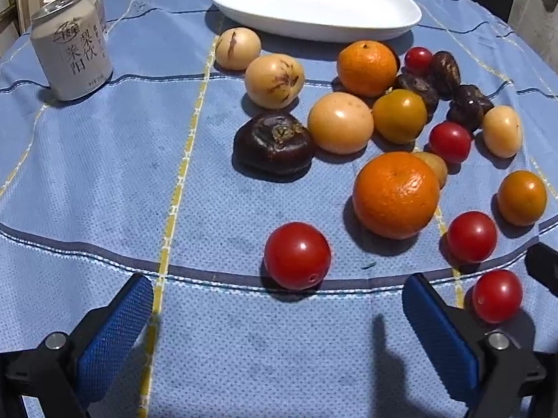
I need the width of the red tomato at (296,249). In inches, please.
1.1

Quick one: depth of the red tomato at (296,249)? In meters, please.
0.126

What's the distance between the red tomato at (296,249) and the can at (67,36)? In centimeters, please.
23.4

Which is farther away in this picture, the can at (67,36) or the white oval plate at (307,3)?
white oval plate

